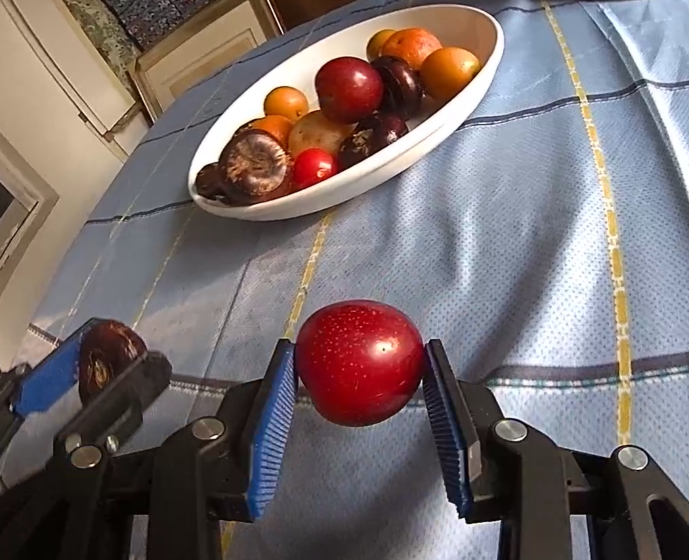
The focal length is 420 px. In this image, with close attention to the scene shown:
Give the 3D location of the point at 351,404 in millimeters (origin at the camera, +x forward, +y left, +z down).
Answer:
(112, -2, 34)

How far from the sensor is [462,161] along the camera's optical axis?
8.65 inches

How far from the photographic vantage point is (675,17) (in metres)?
0.197

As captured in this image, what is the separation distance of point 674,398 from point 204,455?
14.1 cm

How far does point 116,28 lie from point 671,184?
5.928 feet

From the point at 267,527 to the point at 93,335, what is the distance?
0.107 m

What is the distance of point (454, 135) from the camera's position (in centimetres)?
23.4

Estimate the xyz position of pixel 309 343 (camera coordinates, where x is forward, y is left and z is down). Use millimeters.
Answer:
(117, 10, 18)

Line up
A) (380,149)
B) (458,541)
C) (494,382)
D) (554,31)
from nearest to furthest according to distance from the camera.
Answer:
(458,541) → (494,382) → (380,149) → (554,31)

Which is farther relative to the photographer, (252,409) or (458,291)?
(458,291)

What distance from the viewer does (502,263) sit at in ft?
0.568

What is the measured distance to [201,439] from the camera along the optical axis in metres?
0.077

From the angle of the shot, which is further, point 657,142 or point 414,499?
point 657,142

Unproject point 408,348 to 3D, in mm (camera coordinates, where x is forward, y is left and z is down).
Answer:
(115, -18, 19)

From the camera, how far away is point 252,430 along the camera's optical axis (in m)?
0.081

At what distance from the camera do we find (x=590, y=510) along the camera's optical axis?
6.3 cm

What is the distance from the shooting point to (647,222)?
0.143m

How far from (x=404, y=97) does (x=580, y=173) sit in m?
0.114

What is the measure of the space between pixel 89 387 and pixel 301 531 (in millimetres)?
103

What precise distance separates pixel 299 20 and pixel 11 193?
3.679 feet

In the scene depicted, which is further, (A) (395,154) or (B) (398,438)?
(A) (395,154)

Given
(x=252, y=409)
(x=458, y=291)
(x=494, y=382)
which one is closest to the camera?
(x=252, y=409)

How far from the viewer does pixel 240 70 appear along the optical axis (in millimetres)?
580
